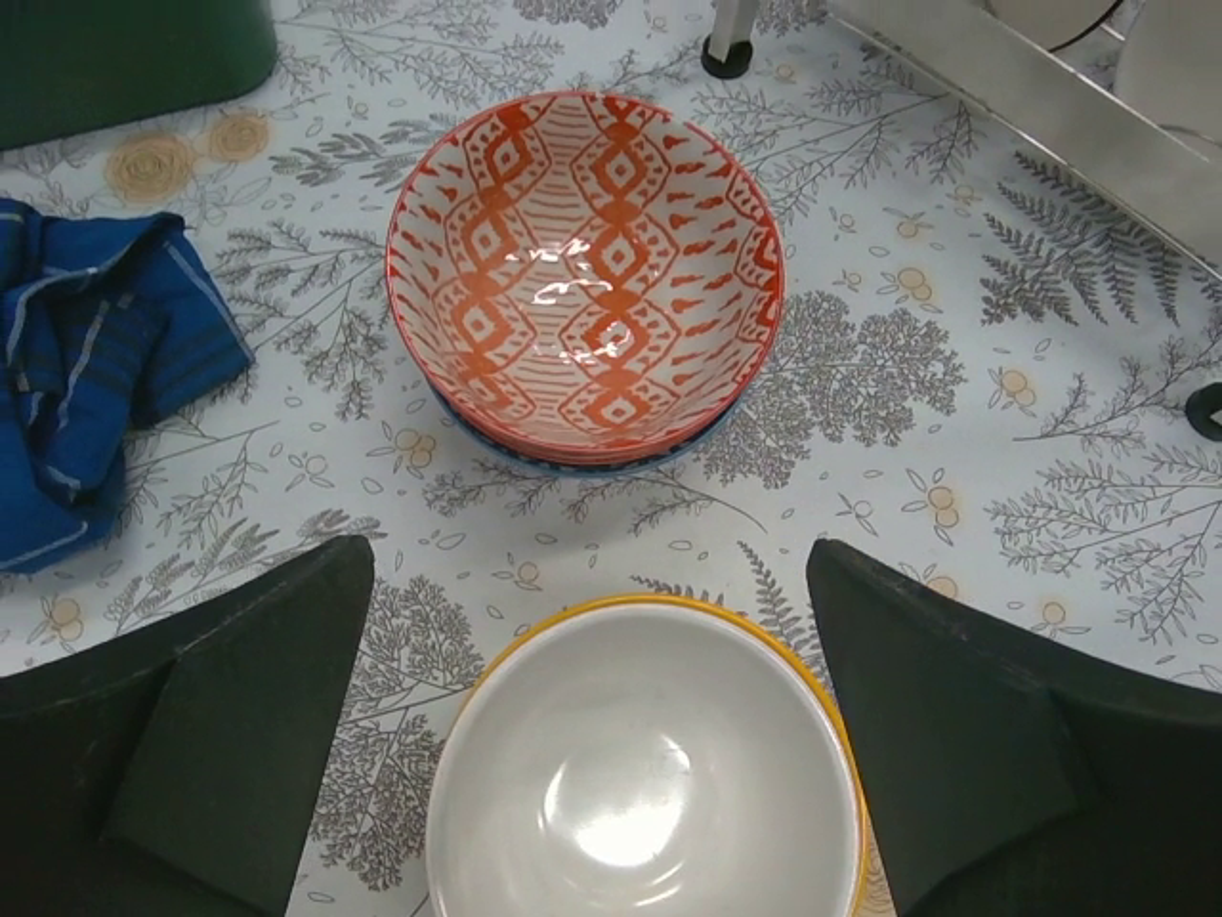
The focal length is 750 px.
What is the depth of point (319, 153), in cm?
33.3
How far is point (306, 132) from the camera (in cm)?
33.7
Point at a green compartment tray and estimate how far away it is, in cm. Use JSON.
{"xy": [86, 65], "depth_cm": 30.2}
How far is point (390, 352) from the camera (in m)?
0.307
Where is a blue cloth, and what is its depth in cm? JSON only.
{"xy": [121, 333], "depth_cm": 27.2}
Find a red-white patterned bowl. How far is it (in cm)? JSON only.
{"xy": [583, 249], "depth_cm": 26.6}
